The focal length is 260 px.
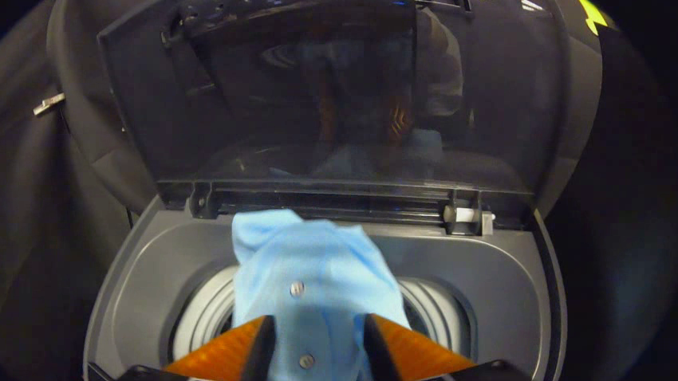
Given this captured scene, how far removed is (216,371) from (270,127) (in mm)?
199

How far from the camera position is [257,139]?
216 mm

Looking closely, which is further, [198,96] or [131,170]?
[131,170]

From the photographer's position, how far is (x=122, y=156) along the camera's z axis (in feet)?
1.945

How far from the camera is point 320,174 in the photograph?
231 mm

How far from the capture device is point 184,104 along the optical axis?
191mm

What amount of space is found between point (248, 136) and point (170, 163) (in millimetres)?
104

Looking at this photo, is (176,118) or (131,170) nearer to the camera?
(176,118)

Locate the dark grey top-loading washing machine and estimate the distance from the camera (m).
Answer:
(136, 276), 0.169 m

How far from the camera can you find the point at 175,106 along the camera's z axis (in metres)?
0.193

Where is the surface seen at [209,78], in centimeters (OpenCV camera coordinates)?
(-10.1, -10.7, 17.3)

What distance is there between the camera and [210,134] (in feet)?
0.705

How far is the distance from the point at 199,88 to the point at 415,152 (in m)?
0.189

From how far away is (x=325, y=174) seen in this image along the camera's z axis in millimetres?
231

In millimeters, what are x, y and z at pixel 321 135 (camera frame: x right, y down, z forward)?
(-14, -52, 211)

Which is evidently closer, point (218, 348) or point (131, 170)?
point (218, 348)

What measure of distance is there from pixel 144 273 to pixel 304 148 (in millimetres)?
197

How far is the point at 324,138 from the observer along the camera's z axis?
212 mm
